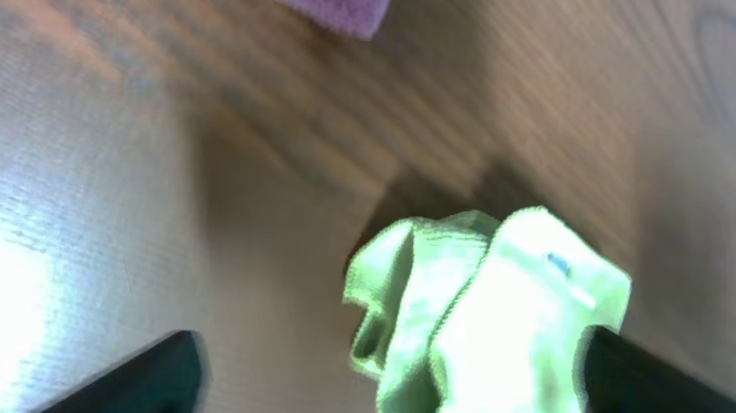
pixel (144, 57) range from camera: 6.3 inches
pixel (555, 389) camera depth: 8.6 inches
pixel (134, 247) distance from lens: 6.6 inches
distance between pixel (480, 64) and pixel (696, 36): 8.4 inches
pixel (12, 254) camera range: 6.0 inches
